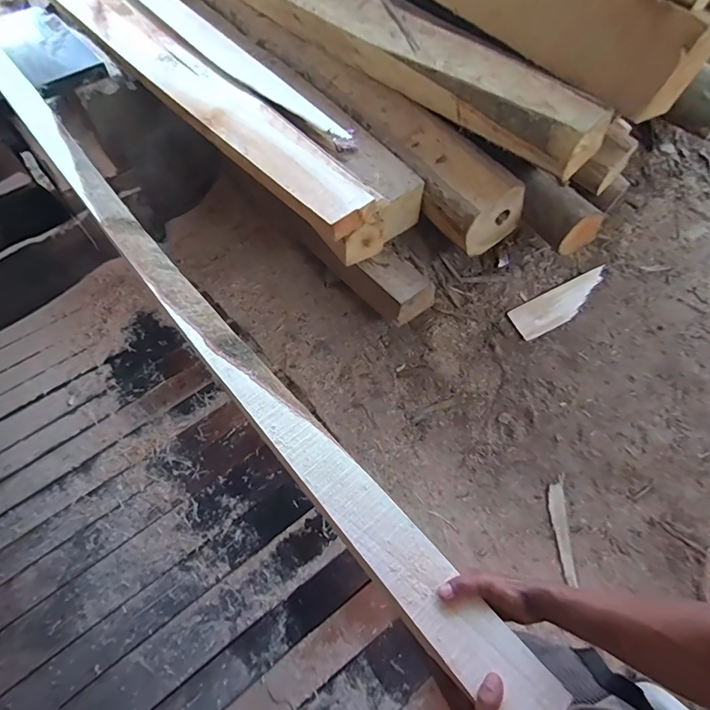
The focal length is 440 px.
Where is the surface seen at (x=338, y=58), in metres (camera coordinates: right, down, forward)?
(-0.060, -1.110, 1.637)

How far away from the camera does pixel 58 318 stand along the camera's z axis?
191.1cm

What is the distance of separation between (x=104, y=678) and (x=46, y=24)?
2.38 metres

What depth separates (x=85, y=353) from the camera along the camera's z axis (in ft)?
5.97

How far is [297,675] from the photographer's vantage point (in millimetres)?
1249

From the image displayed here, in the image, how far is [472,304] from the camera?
68.58 inches

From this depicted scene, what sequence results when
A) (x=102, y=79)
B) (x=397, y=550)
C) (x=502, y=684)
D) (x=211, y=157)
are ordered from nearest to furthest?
(x=502, y=684) → (x=397, y=550) → (x=102, y=79) → (x=211, y=157)

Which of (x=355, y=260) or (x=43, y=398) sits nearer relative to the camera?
(x=355, y=260)

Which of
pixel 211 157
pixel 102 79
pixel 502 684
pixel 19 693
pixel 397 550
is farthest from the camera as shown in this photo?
pixel 211 157

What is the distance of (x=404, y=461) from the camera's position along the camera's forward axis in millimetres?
1576

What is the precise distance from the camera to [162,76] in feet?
5.20

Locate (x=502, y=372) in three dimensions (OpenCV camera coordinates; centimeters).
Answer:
(56.1, 6.7, 166.9)

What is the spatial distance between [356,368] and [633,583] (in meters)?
1.15

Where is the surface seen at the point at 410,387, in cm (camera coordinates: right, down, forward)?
(21.6, 12.8, 171.6)

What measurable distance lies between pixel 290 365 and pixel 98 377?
0.78 meters

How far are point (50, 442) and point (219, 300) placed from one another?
847mm

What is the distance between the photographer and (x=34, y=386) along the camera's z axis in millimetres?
1738

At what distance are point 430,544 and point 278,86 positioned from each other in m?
1.66

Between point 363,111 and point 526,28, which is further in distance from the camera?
point 363,111

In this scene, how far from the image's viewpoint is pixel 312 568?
140.8cm

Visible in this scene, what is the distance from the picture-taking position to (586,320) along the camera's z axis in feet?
5.52

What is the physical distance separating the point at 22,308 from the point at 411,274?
5.541ft
